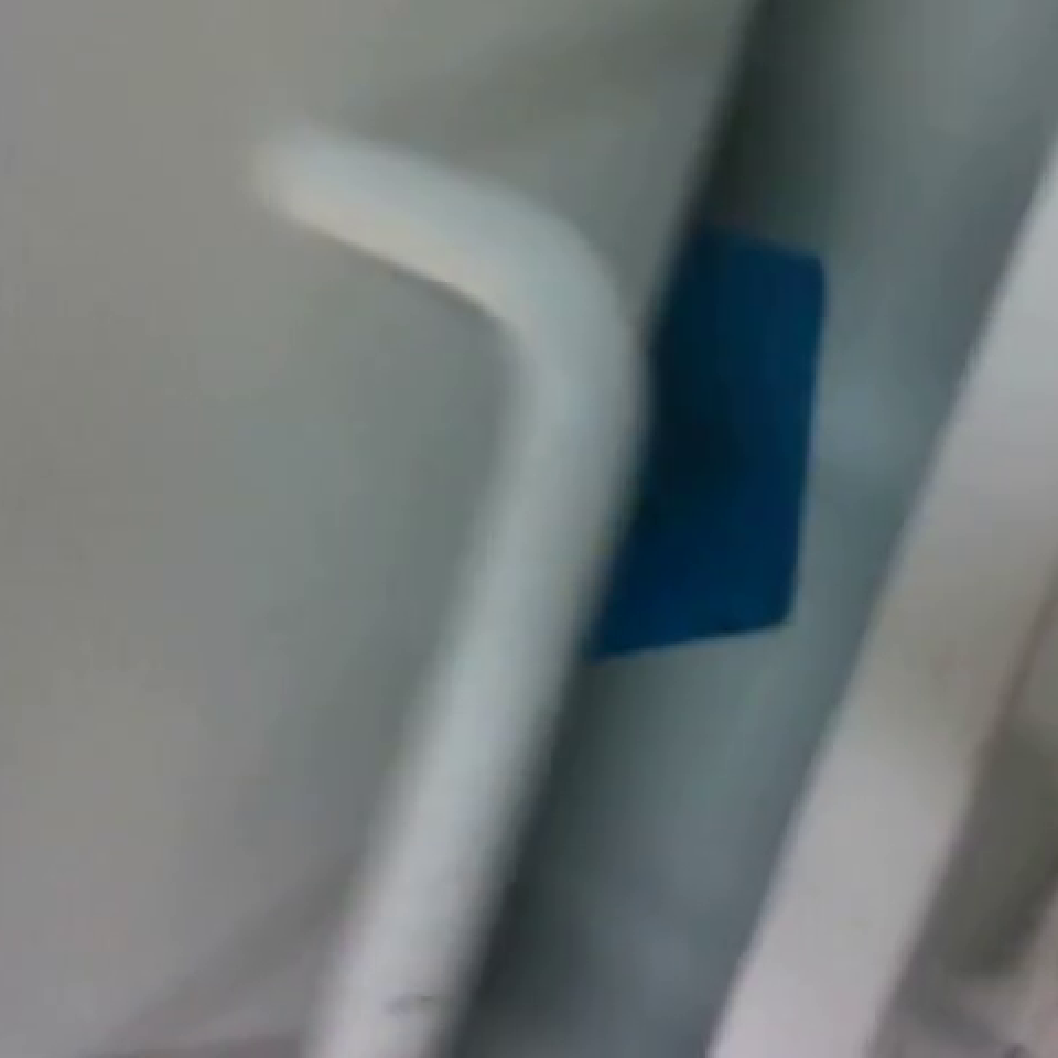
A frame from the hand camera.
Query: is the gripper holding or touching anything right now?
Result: i can't see a gripper clearly here, and nothing is plainly being held.
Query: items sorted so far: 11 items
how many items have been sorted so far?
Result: 11 items have been sorted so far.
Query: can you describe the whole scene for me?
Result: a rounded white bar with a bend near its top runs diagonally through a blurry close-up view. there's a smooth grey-white surface on the left, and a straight pale strip slants along the right. a dark blue shape with straight edges sits in the greyish gap between them.
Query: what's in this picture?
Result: it's a blurry close-up of a bent white bar or handle in front of a pale surface, with a dark blue piece partly hidden behind it.
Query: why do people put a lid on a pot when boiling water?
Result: the lid keeps heat in so the water boils faster.
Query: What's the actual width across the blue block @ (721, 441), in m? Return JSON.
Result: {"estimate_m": 0.022}
